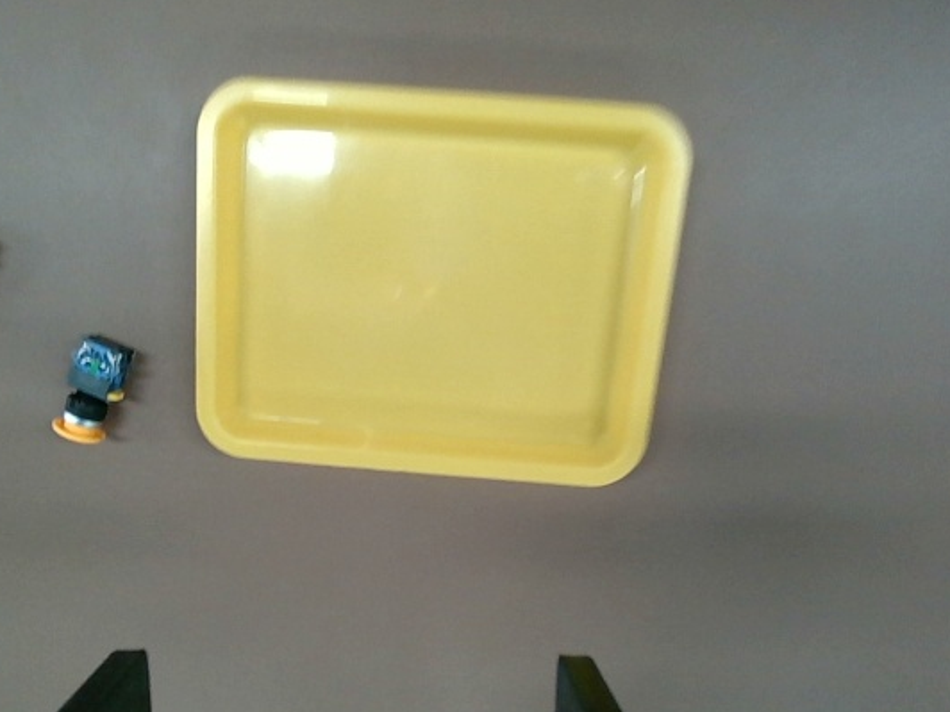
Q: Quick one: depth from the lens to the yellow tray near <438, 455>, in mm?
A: The depth is 513 millimetres.
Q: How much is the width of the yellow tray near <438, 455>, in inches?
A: Around 13.0 inches across.
